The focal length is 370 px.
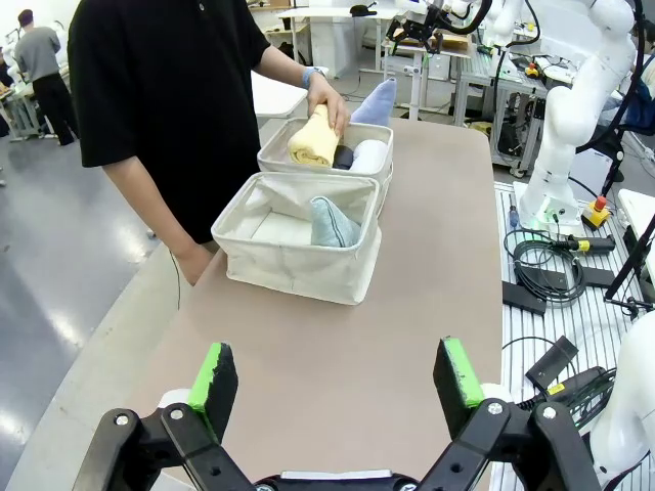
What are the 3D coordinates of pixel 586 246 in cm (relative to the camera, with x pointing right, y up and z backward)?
(75.4, 1.3, -88.8)

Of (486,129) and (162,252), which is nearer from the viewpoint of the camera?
(162,252)

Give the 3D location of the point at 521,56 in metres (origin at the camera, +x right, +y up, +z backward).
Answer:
(1.447, 1.438, -2.218)

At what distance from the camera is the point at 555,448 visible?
76 millimetres

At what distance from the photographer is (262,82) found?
158.4 cm

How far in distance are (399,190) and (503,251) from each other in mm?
343

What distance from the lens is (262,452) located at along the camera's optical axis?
19.07 inches

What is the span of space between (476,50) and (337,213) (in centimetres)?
261.7

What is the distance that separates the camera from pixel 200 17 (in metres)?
0.612

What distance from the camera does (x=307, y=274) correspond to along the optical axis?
2.132 ft

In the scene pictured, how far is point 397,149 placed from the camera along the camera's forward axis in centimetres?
105.2

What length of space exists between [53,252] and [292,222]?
2316mm

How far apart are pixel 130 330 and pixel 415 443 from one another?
1647 mm

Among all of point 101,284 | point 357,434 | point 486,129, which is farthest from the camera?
point 486,129

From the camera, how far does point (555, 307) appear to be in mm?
797

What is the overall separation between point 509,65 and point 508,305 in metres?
2.147

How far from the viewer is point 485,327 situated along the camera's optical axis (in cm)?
61.8

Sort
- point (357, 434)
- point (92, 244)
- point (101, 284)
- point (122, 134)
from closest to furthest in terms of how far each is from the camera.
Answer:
point (357, 434) < point (122, 134) < point (101, 284) < point (92, 244)

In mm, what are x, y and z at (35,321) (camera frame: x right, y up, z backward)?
(-1777, -435, -1732)

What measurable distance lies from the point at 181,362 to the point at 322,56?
14.179 feet

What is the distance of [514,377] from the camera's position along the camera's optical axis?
0.690 m

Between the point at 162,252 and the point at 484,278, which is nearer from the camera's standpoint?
the point at 484,278

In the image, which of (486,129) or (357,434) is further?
(486,129)
